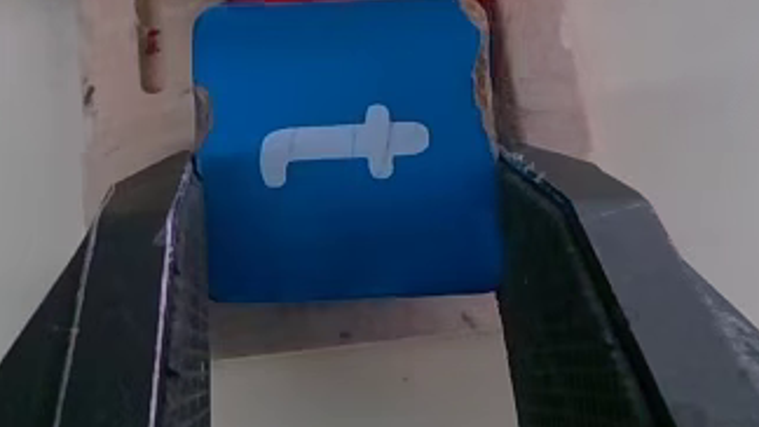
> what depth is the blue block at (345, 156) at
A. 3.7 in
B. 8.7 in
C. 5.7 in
A
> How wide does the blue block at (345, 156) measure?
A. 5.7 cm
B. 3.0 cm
B
